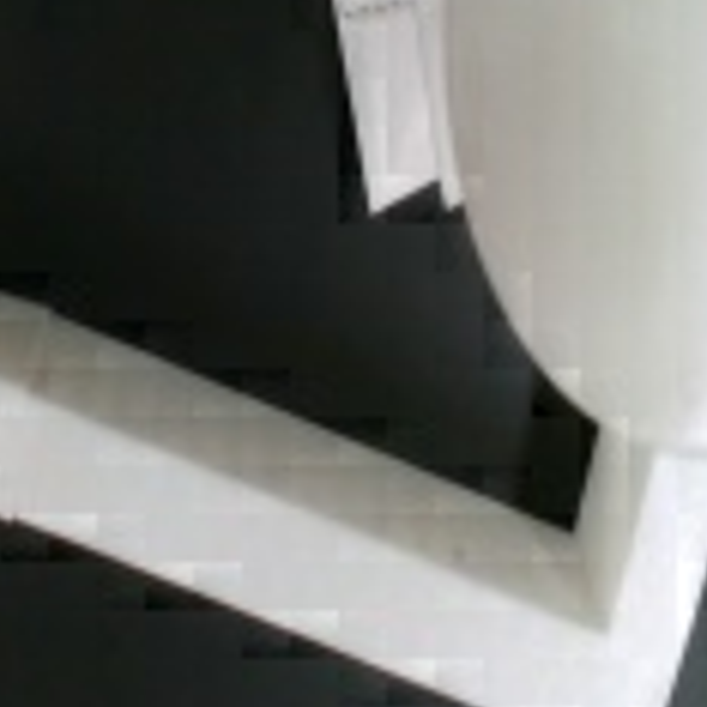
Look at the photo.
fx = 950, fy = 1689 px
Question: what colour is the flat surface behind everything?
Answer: it's a very dark, nearly black colour.

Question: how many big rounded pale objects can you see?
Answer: just one

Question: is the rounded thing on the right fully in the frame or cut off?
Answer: it's cut off by the edge of the photo.

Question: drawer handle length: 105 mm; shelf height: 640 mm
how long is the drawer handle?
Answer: 105 mm

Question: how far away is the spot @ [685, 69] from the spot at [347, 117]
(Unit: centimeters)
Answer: roughly 14.3 centimeters

